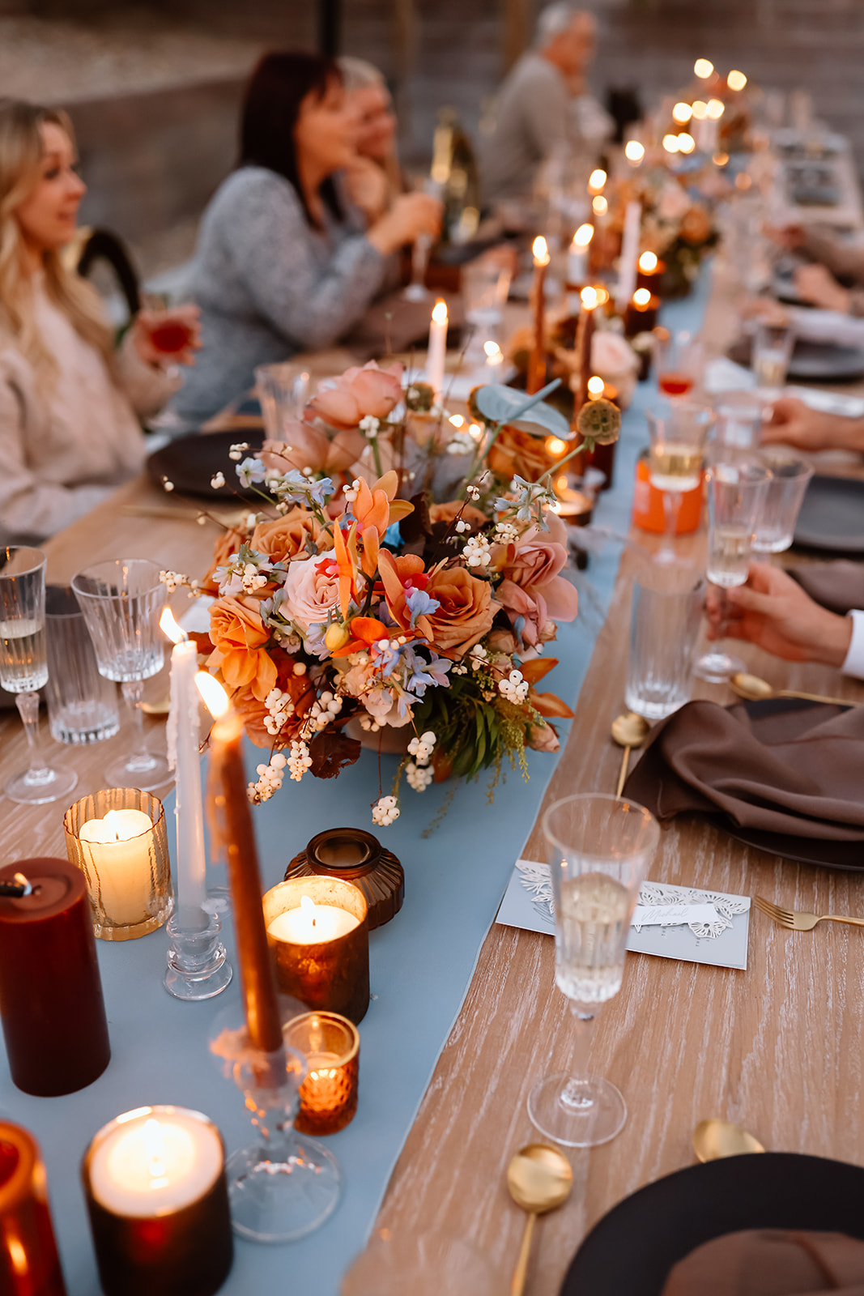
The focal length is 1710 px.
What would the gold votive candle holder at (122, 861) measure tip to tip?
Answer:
Approximately 9.0 cm
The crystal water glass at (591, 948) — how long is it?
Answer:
Approximately 17.8 cm
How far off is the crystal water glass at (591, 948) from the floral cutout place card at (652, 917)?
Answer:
Approximately 19.3 cm
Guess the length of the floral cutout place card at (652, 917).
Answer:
Approximately 15.1 cm
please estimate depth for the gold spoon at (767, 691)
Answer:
Approximately 129.0 cm
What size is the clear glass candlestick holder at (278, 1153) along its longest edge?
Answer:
Approximately 11.8 cm
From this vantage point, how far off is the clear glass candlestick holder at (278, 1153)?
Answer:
Approximately 87.5 cm
